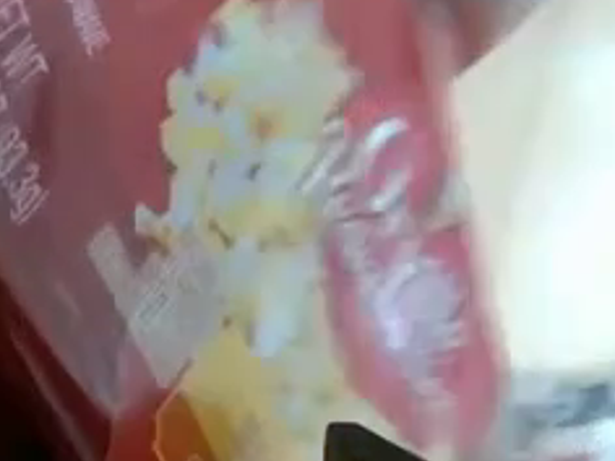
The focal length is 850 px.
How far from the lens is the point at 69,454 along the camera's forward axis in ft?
0.28

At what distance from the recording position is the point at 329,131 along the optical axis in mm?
114

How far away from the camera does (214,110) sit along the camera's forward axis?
0.10m

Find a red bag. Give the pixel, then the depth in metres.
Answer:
[214,227], 0.099 metres

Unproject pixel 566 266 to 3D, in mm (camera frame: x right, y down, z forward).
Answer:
(67, 11, 244)

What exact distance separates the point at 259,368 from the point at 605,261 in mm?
181

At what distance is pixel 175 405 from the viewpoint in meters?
0.10

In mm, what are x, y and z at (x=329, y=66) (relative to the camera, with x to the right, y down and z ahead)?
(2, -21, 113)

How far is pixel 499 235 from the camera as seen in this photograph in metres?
0.21

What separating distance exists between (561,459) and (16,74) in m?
0.20

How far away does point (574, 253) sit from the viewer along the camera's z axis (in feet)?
0.81

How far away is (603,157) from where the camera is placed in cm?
24.8

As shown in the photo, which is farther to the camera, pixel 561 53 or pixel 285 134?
pixel 561 53

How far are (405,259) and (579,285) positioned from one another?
0.442ft

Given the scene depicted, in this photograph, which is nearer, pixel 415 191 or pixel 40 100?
pixel 40 100

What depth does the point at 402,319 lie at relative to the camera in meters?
0.13

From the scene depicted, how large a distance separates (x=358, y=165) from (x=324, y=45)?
0.058 feet

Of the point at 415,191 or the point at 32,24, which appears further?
the point at 415,191
